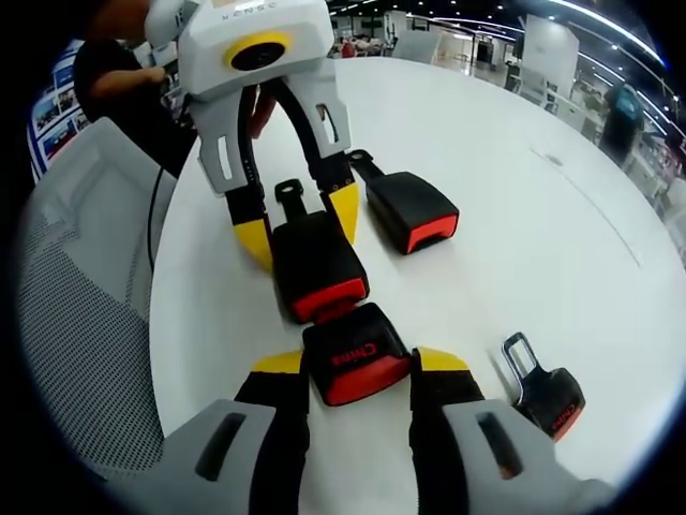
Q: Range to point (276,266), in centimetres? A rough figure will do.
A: The camera is 14 centimetres from point (276,266).
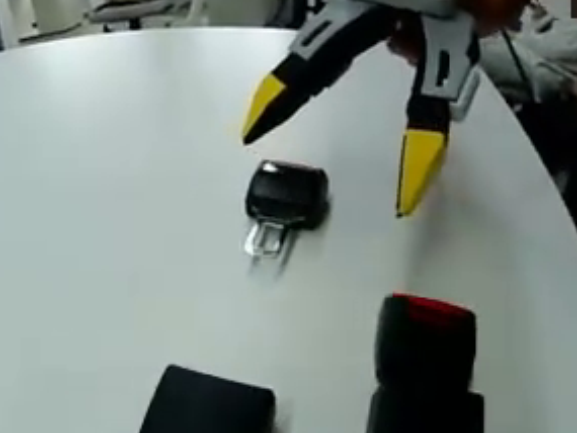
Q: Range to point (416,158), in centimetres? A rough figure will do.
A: The camera is 23 centimetres from point (416,158).
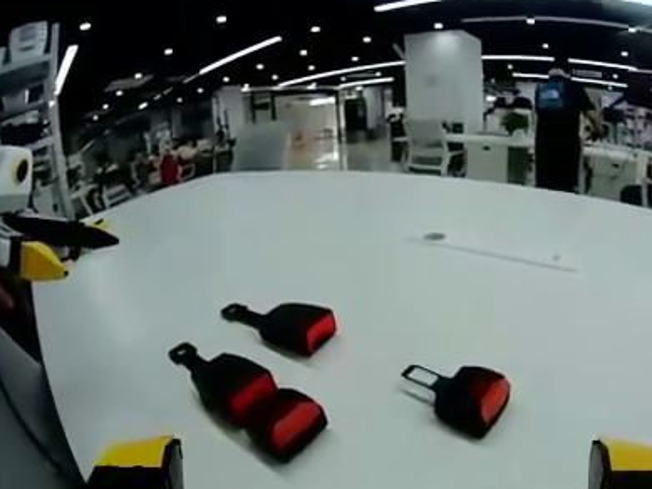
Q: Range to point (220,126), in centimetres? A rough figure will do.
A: The camera is 634 centimetres from point (220,126).
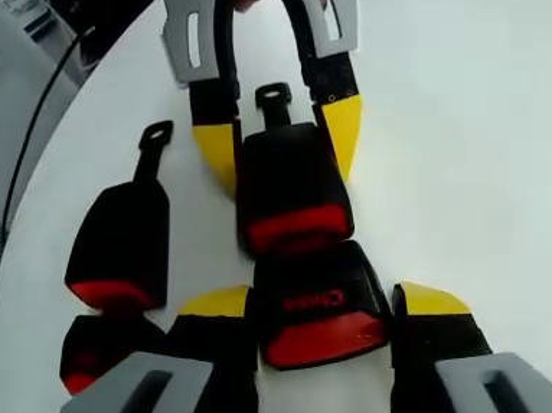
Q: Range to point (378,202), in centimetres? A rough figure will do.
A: The camera is 16 centimetres from point (378,202).
